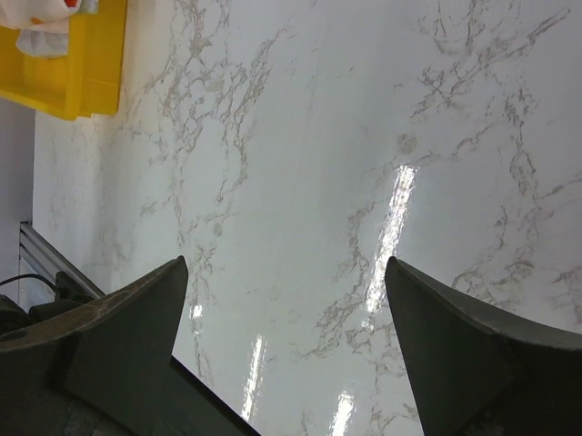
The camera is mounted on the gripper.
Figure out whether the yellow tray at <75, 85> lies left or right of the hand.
Left.
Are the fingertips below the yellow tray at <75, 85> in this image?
Yes.
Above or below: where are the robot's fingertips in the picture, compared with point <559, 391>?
Above.
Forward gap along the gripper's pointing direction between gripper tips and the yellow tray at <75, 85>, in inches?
Approximately 11.1in.
